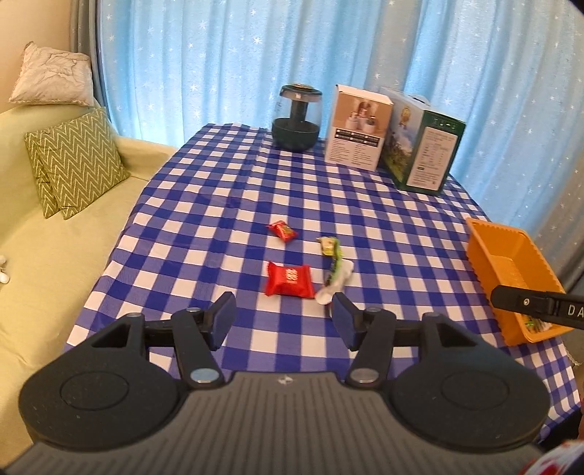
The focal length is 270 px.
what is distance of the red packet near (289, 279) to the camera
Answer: 33.2 centimeters
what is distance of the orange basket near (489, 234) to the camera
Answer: 43.8 centimeters
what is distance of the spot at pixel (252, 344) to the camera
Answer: 28.4 centimeters
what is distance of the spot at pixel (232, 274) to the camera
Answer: 35.7 centimeters
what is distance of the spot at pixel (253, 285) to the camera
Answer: 34.9 centimeters
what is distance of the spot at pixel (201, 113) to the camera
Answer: 102.0 centimeters
